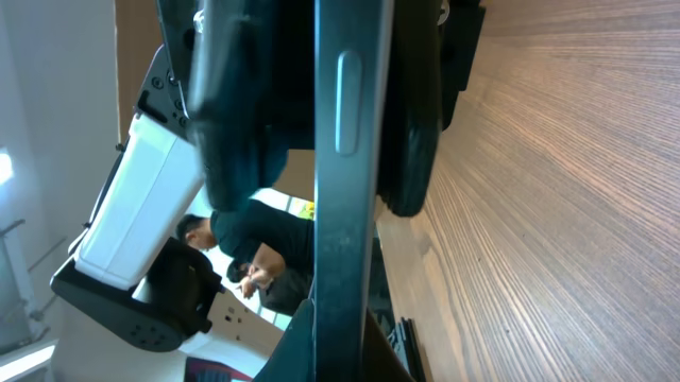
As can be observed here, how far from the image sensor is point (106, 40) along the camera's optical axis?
8.059ft

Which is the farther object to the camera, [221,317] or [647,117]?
[221,317]

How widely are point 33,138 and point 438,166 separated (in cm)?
329.9

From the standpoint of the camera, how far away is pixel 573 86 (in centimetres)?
36.9

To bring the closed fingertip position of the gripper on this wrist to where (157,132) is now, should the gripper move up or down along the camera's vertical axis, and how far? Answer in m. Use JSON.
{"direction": "up", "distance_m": 0.074}

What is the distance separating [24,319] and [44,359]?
372 millimetres

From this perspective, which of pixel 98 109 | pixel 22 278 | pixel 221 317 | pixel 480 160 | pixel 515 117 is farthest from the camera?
pixel 22 278

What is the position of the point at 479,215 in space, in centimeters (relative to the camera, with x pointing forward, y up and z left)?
(48.0, -3.6, -20.0)

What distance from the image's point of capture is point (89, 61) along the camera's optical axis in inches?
98.59

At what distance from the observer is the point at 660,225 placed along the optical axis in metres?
0.248

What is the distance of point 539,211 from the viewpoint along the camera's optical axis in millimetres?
370

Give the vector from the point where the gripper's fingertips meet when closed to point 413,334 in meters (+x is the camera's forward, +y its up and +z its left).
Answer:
(0.489, -0.212, -0.131)

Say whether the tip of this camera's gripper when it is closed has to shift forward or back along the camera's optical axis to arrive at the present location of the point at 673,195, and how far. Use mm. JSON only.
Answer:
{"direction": "forward", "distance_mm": 151}

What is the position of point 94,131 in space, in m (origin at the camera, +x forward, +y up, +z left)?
(2.719, 0.470, 1.933)

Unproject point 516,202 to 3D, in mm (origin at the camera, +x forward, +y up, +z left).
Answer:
(411, -15, -216)

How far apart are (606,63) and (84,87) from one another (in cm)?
318.5

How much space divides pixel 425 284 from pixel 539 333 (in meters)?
0.264

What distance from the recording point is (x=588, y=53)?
1.182ft

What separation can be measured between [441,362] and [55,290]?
45.9cm

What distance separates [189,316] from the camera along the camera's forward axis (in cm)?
33.6

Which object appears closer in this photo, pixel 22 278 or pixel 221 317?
pixel 221 317

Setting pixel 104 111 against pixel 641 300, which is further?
pixel 104 111

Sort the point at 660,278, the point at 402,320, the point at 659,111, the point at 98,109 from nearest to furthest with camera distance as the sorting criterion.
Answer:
the point at 660,278 < the point at 659,111 < the point at 402,320 < the point at 98,109

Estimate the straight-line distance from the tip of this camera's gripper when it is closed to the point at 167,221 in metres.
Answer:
0.221

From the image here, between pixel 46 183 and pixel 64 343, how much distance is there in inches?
63.09

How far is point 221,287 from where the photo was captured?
0.386 meters

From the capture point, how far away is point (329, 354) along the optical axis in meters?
0.066
